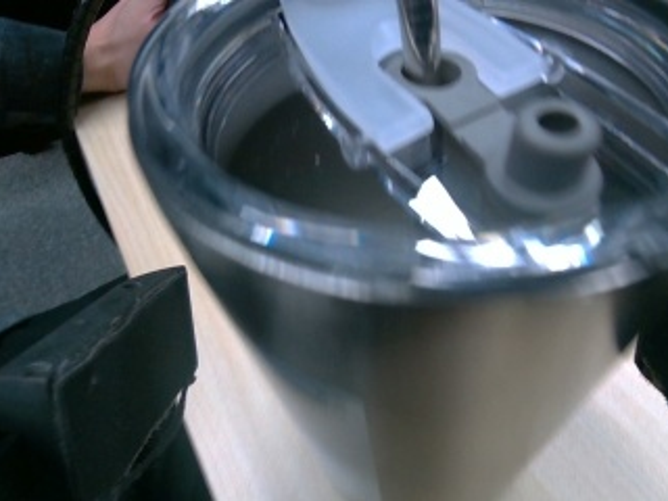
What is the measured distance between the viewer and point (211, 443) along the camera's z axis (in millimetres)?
204

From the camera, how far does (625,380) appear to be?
0.194 meters

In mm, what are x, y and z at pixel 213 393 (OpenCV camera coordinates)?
(-56, 67, 218)

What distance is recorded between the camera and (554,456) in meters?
0.181

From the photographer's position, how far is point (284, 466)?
194 millimetres

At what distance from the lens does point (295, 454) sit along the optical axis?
196 millimetres

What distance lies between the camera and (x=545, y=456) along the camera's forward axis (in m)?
0.181

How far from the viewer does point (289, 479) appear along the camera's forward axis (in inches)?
7.50

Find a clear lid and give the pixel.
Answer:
(454, 136)

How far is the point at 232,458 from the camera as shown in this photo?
0.199 metres
